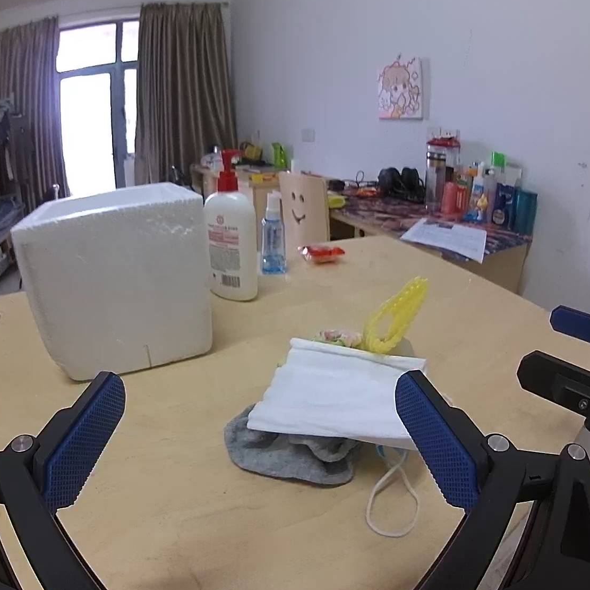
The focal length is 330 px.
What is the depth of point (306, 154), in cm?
217.6
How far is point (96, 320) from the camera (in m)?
0.27
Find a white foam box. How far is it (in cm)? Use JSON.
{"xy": [113, 280], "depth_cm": 26.2}
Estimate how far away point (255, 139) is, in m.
3.03
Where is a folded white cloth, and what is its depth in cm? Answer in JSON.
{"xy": [336, 397], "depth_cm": 21.0}
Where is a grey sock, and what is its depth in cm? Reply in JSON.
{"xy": [289, 455], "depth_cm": 19.6}
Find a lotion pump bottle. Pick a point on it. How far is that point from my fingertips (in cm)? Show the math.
Where the fingertips would meet: at (258, 363), depth ≈ 13.1 cm
Lotion pump bottle: at (230, 243), depth ≈ 41.2 cm
Forward = object depth - fingertip depth = 41.2 - 13.1 = 28.1 cm
Right of the fingertips ≈ -3.6 cm
Down from the fingertips ≈ -7.8 cm
Straight-line distance = √(forward² + right² + down²) = √(28.1² + (-3.6)² + (-7.8)²) = 29.4 cm
